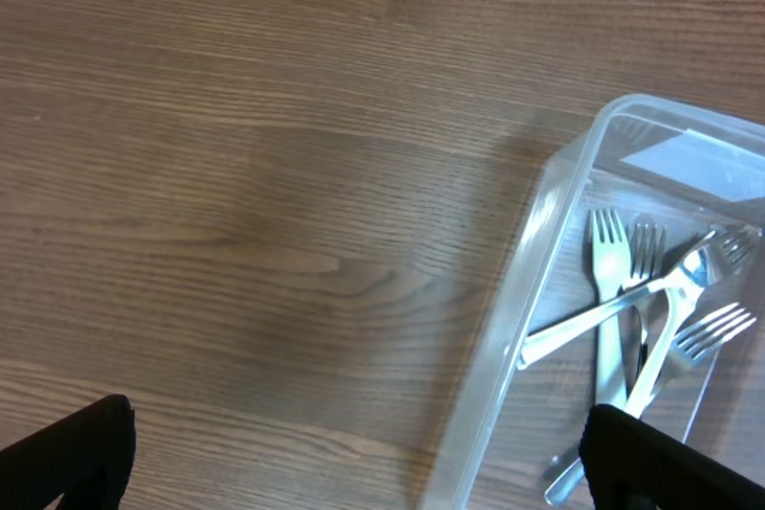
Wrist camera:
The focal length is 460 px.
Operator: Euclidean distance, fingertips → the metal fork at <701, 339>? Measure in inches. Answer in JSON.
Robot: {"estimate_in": 13}
